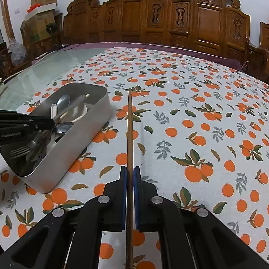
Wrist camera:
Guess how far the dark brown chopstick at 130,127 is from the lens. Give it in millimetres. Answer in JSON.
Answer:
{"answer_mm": 160}
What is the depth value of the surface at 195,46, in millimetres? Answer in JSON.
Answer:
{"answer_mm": 948}
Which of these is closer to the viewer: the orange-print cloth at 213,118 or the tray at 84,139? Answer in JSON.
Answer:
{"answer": "tray"}
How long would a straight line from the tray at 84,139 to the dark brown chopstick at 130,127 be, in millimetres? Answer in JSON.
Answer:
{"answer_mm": 94}
